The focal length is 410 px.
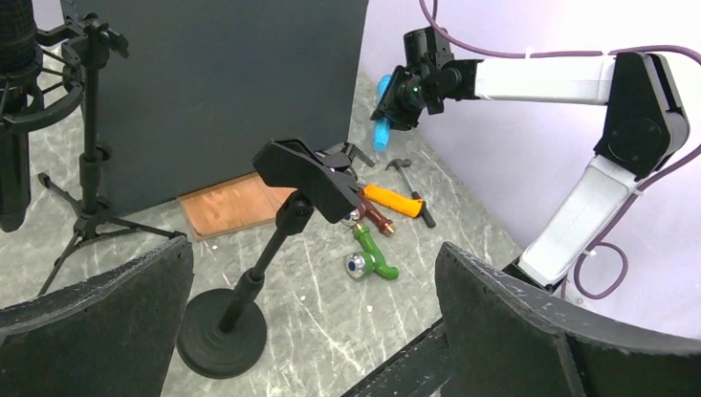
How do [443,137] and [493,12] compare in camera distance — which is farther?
[443,137]

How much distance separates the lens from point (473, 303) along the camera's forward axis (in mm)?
112

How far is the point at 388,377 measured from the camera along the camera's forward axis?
22.31 inches

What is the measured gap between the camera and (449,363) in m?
0.623

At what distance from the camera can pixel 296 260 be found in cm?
61.7

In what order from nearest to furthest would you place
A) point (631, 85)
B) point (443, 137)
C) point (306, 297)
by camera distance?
point (631, 85), point (306, 297), point (443, 137)

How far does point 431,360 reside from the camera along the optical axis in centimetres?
61.4

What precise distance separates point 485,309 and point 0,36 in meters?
0.259

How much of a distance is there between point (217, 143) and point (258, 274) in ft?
0.830

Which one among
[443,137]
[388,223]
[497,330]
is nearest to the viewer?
[497,330]

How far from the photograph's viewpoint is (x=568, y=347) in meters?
0.070

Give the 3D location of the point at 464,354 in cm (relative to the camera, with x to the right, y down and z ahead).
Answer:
(3.2, 4.4, 11.9)

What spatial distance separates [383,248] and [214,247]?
284mm

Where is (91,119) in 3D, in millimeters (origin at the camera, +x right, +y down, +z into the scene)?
(-230, -70, 352)

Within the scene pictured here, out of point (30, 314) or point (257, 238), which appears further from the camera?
point (257, 238)

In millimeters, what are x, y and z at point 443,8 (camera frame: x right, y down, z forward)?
(203, -420, 916)

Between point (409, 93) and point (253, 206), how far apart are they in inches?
12.63

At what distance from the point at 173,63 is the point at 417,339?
507 millimetres

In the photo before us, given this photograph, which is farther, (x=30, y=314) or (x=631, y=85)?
(x=631, y=85)

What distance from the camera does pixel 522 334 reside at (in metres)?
0.085

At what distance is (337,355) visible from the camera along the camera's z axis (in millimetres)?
554

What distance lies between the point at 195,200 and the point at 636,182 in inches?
22.07

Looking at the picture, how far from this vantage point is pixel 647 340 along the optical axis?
0.215 ft
